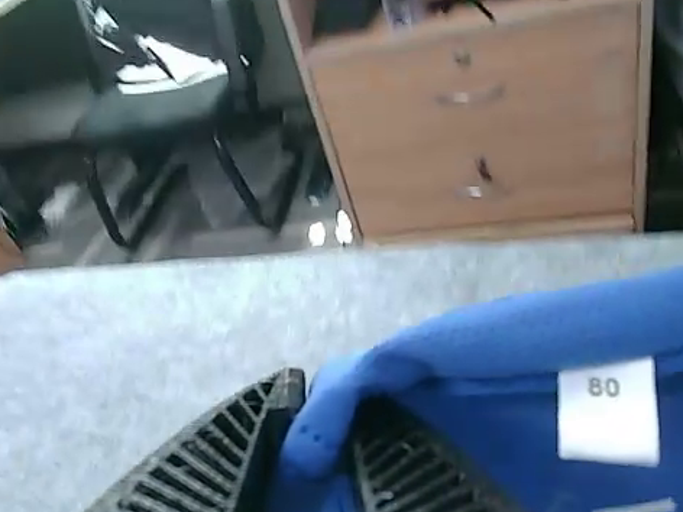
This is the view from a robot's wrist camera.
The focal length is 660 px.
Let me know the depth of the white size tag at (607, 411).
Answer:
Around 0.114 m.
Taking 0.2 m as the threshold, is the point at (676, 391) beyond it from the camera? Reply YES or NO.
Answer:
NO.
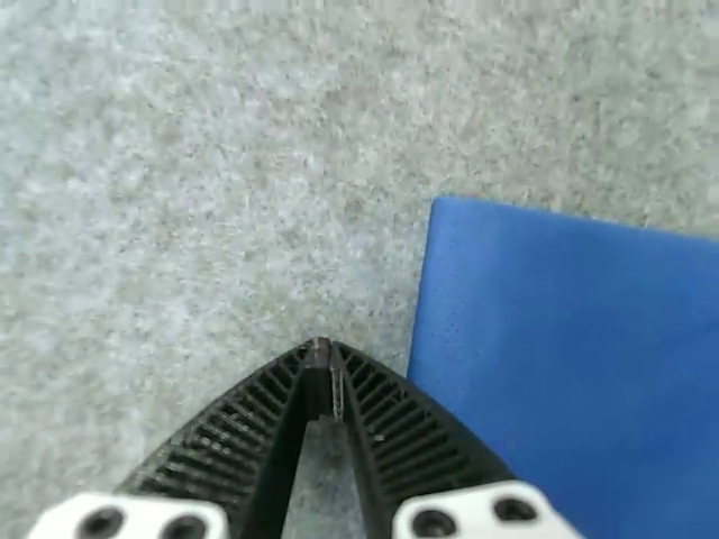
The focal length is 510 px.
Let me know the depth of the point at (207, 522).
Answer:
Around 0.071 m.
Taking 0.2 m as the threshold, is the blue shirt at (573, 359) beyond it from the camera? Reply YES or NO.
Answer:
NO.
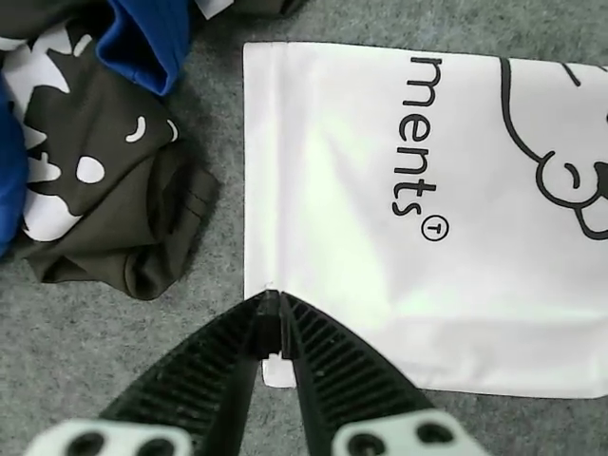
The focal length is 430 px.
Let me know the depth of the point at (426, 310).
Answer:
Around 0.186 m.
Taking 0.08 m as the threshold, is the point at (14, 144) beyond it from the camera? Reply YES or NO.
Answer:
YES.
